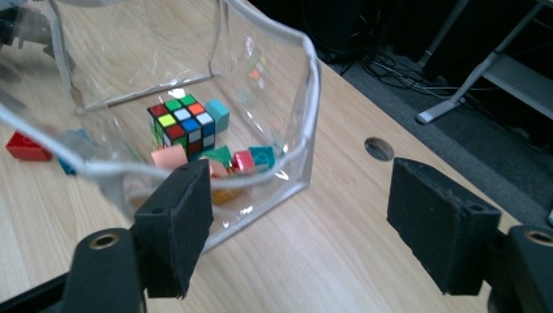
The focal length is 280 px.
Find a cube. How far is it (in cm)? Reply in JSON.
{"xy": [215, 107], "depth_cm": 37.5}
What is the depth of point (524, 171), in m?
1.557
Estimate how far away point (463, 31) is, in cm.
169.8
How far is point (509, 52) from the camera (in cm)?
155.2
